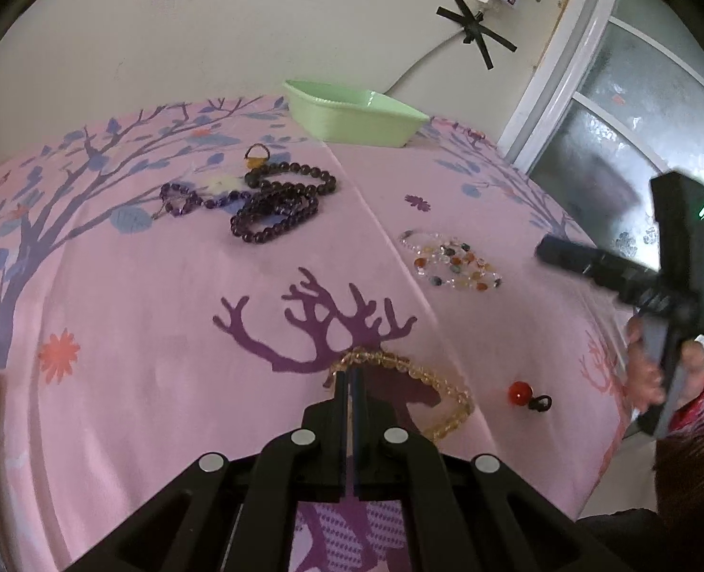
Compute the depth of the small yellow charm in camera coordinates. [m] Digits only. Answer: 0.256
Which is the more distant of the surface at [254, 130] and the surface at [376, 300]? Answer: surface at [254, 130]
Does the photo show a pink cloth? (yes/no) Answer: yes
